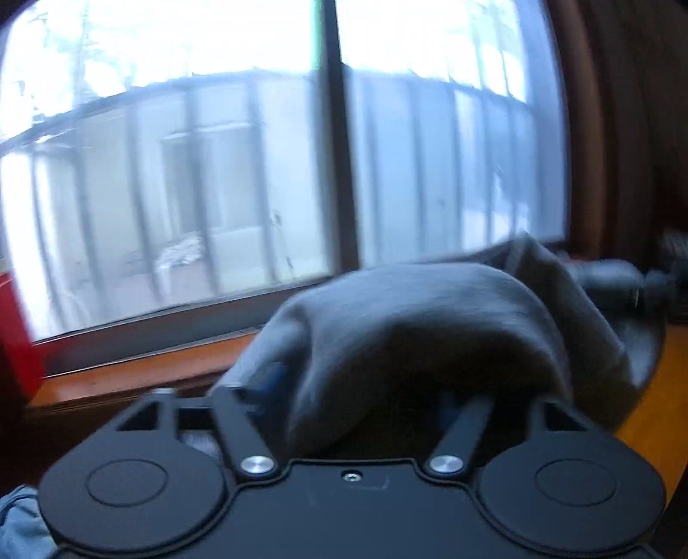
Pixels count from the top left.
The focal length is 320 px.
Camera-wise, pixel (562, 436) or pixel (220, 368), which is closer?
Pixel (562, 436).

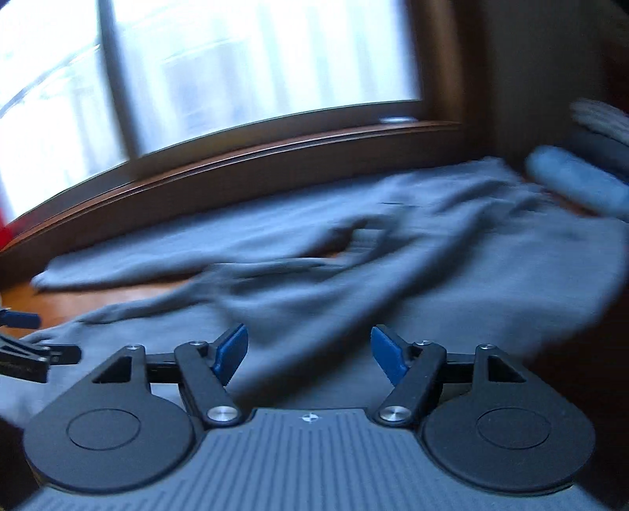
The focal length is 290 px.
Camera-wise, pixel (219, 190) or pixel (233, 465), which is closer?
Pixel (233, 465).

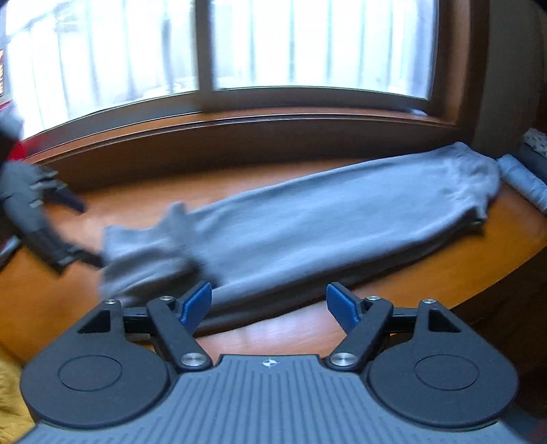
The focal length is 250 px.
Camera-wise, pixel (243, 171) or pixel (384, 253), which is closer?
Pixel (384, 253).

